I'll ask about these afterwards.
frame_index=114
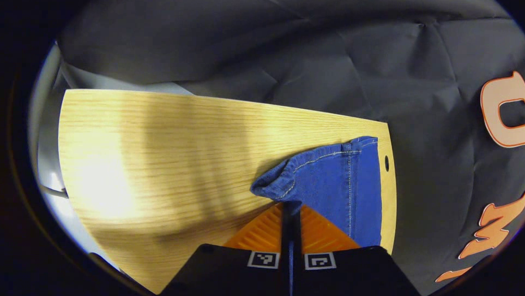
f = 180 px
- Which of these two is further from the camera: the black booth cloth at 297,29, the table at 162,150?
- The black booth cloth is further away.
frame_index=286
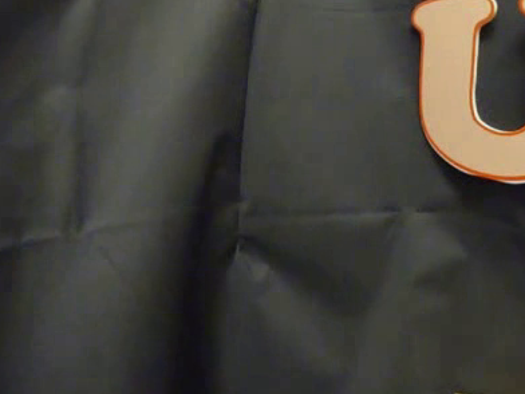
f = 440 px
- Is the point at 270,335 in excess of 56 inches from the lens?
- No.
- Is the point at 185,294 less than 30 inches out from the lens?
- Yes.
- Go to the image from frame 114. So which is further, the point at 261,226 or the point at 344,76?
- The point at 344,76 is the farther one.
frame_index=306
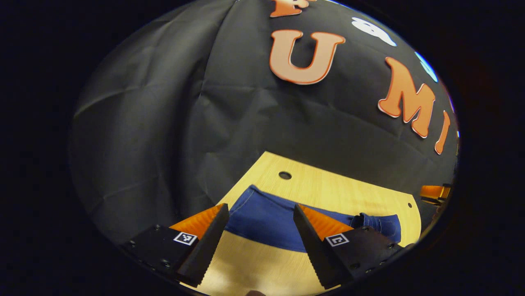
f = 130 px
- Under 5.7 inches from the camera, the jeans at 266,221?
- No.
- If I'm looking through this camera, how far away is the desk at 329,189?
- It's about 19.4 inches away.
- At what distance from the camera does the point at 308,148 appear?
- About 22.3 inches from the camera.
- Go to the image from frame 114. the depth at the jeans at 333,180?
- I'd say 8.2 inches.
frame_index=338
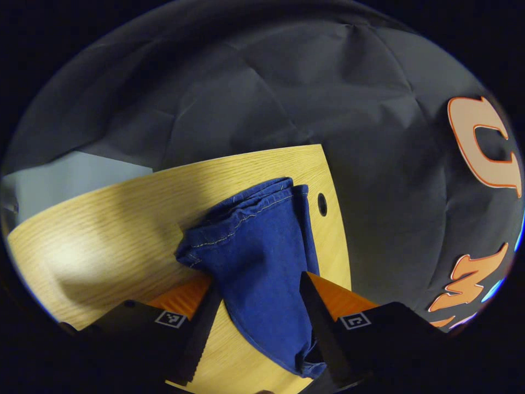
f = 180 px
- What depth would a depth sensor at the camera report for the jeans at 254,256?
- The jeans at 254,256 sits about 6.5 inches away.
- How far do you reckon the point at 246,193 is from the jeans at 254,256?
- Looks like 2.9 inches.
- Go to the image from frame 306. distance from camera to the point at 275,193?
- It's roughly 16.6 inches from the lens.
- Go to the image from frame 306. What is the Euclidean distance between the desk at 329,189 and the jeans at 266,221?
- It comes to 13.0 inches.
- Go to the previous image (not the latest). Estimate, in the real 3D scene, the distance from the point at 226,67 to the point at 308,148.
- They're about 21.0 inches apart.
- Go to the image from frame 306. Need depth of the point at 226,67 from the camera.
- 16.4 inches or so.
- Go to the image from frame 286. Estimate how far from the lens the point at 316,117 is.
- Around 24.3 inches.
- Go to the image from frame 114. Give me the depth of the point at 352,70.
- Roughly 21.1 inches.
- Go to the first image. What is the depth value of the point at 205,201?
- It's about 4.6 inches away.
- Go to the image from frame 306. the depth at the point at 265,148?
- 25.0 inches or so.
